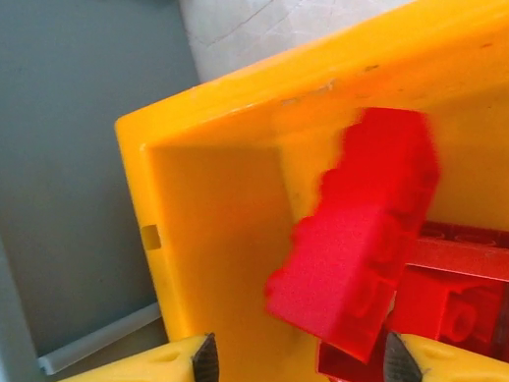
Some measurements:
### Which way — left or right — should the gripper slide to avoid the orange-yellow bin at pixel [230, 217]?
right

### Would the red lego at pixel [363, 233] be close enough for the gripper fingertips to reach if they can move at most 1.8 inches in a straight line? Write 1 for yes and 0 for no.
1

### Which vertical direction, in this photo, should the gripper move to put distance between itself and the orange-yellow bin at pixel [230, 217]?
down

